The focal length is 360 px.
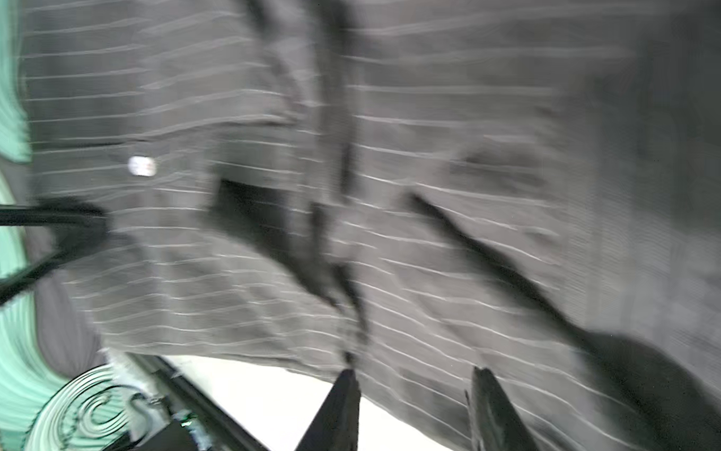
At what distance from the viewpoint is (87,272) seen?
10.71 inches

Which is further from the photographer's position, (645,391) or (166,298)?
(166,298)

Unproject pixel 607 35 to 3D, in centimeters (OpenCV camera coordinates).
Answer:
(8.3, -6.0, 10.4)

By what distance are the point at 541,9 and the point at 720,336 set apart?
124mm

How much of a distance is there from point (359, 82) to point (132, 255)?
19.7 centimetres

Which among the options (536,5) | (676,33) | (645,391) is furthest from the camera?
(645,391)

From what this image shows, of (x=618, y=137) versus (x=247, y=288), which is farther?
(x=247, y=288)

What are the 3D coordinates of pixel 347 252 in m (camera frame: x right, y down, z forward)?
(-0.005, 0.013, 0.203)

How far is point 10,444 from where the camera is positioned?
2.111ft

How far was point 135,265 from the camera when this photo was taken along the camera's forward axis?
266 mm

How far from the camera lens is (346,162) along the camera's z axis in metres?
0.175

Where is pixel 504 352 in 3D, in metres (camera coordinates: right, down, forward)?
(0.069, 0.055, 0.167)

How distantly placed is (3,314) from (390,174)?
2.138 ft

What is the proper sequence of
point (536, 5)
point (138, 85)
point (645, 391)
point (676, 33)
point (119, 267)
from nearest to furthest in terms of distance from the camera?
point (676, 33)
point (536, 5)
point (645, 391)
point (138, 85)
point (119, 267)

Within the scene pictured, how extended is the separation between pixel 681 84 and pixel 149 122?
0.852 feet

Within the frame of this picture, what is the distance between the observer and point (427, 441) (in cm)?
23.2

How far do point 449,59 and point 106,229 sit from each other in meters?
0.239

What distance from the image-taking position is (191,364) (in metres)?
0.458

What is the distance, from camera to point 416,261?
0.174 meters

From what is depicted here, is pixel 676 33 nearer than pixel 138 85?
Yes

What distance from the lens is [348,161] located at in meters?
0.174

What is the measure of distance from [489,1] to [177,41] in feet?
0.519

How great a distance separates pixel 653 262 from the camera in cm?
11.8
